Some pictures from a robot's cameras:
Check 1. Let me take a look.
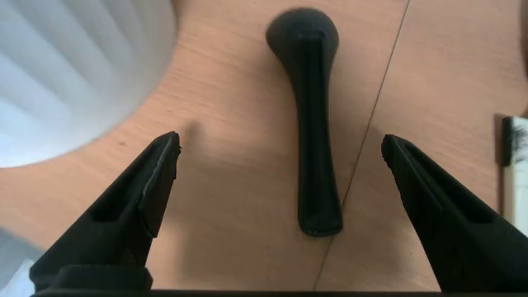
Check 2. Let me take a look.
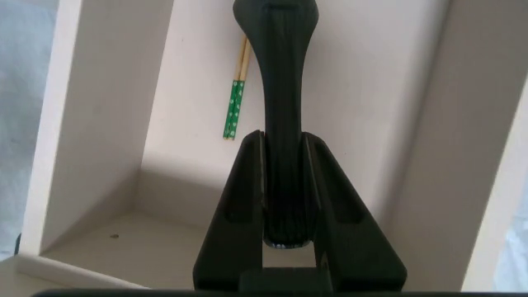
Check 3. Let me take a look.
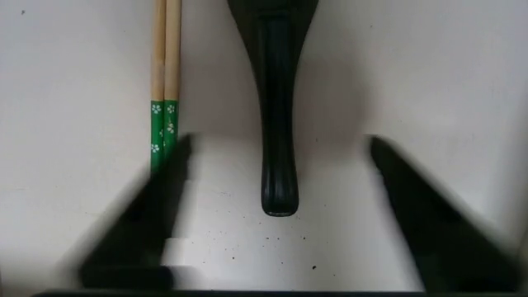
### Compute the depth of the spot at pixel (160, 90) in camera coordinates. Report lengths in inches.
5.9

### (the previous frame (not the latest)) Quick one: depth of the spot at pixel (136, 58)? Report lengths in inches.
11.2

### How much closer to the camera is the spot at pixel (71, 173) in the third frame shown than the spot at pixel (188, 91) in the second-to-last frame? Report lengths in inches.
7.0

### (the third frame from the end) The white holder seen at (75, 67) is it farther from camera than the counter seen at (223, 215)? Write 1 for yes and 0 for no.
0

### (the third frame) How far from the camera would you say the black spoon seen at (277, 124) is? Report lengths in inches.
5.1

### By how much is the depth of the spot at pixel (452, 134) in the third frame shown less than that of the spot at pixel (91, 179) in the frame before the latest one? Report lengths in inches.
4.4

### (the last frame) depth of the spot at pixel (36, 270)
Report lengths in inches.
7.0

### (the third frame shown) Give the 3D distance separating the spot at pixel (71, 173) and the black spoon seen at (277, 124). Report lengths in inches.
5.1

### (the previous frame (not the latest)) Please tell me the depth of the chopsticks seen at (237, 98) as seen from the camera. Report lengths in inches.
13.1

